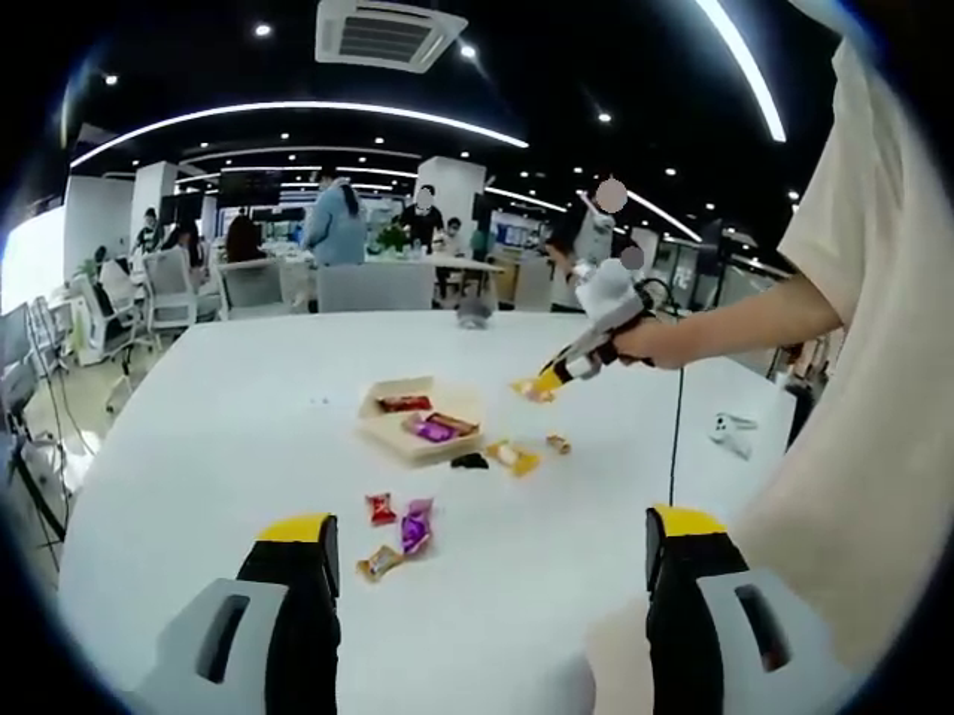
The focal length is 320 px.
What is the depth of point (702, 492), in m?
0.414
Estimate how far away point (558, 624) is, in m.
0.221
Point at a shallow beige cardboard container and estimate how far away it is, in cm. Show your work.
Pixel: (455, 401)
Opposite edges: (359, 420), (483, 420)
Apparent size = 483 - 359 = 124 px
Physical size ≈ 20.4 cm
Distance = focal length · physical size / apparent size = 320 · 20.4 / 124 = 52.6 cm
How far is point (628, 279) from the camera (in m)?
0.335
